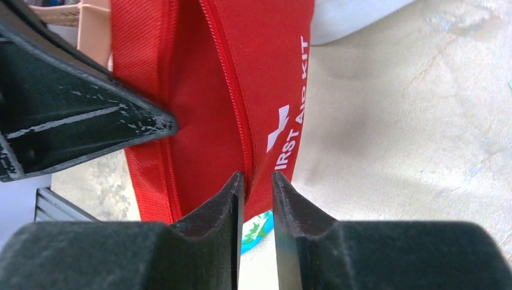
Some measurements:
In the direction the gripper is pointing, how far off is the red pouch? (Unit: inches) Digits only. 2.3
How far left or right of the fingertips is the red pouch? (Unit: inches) left 1.1
